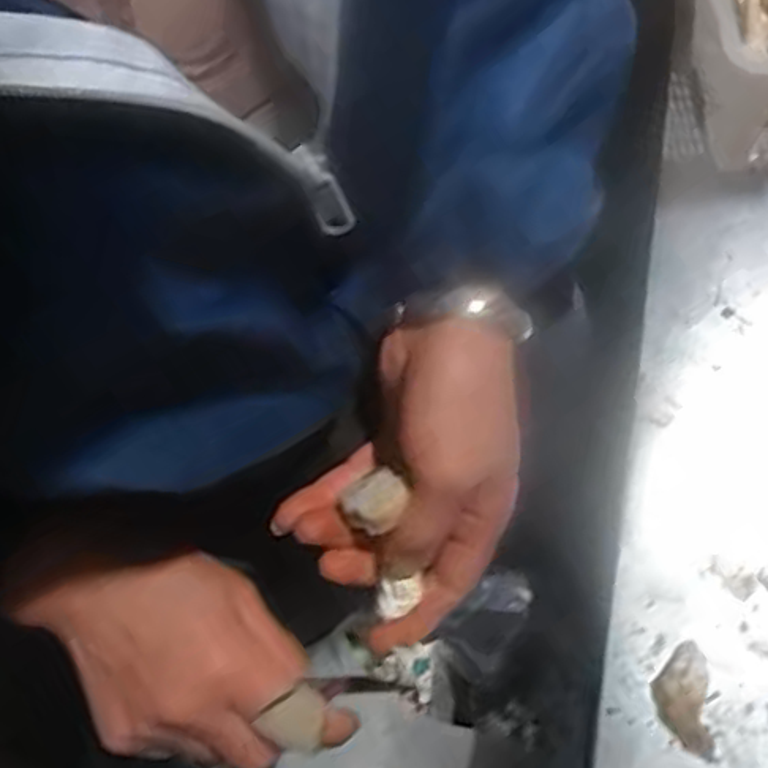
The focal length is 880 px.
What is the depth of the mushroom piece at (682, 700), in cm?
56.6
